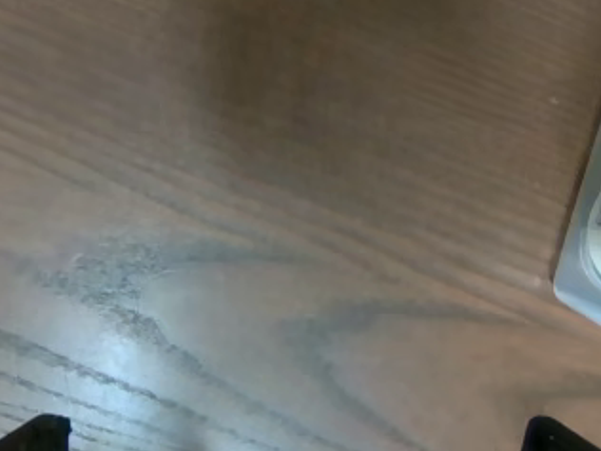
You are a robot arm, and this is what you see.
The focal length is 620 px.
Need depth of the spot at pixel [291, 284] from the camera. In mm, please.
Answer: 270 millimeters, roughly.
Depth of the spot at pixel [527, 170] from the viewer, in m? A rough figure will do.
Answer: Approximately 0.28 meters.
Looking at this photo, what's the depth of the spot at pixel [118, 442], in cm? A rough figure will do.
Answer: 27 centimeters.
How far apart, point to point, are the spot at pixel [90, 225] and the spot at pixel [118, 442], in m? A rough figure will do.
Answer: Somewhere around 0.10 meters.
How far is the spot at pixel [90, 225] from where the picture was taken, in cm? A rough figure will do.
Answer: I'd say 26 centimeters.
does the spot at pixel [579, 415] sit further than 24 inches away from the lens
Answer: Nope.
